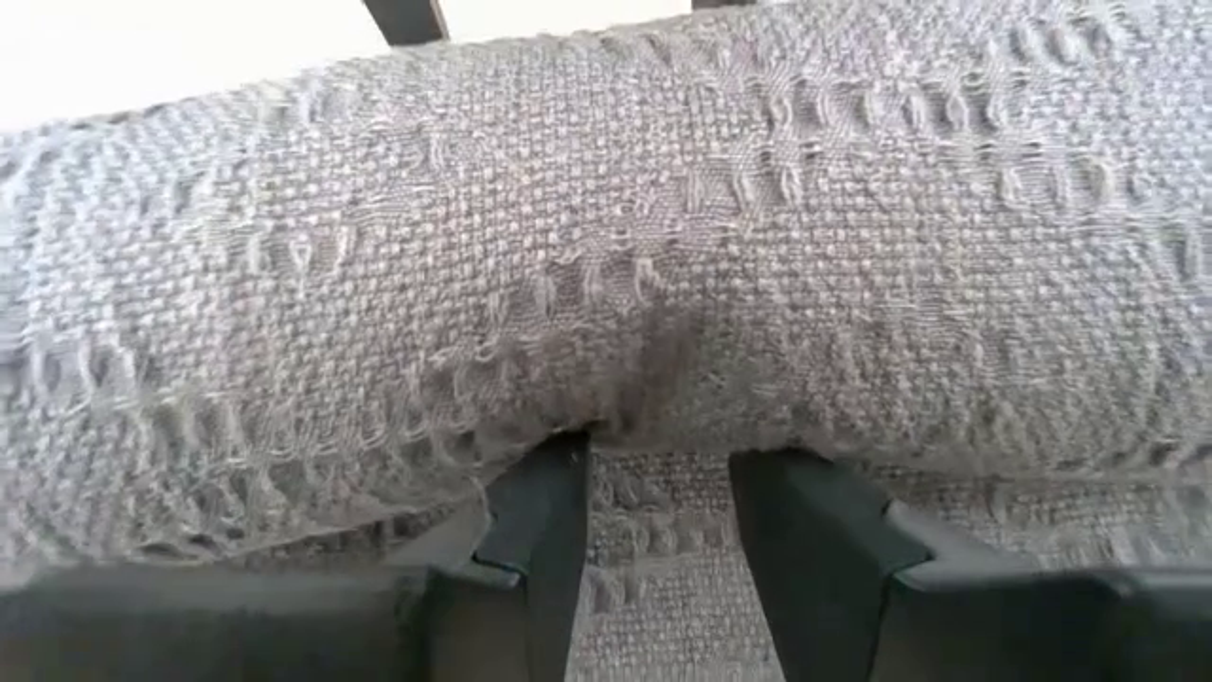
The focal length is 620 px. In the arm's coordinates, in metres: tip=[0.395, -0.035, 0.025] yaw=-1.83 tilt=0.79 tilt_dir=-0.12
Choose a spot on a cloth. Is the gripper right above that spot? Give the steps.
Cloth: pixel (712, 233)
Going straight down, the gripper lands at: (668, 453)
Error right in the image ≈ 0.009 m
Error up in the image ≈ 0.017 m
Image right, in the arm's axes = (cos(yaw), sin(yaw)) = (cos(-1.83), sin(-1.83)) = (-0.256, -0.967)
Image up, in the arm's axes = (-sin(yaw), cos(yaw)) = (0.967, -0.256)
Move = error right · image right + error up · image up = 0.009 · (-0.256, -0.967) + 0.017 · (0.967, -0.256) = (0.014, -0.013) m
Goal = tip + move = (0.395, -0.035) + (0.014, -0.013) = (0.409, -0.048) m
Length of the move = √(0.014² + (-0.013)²) = 0.019 m
Lined up (within 0.02 m)? 0.019 < 0.02, so yes
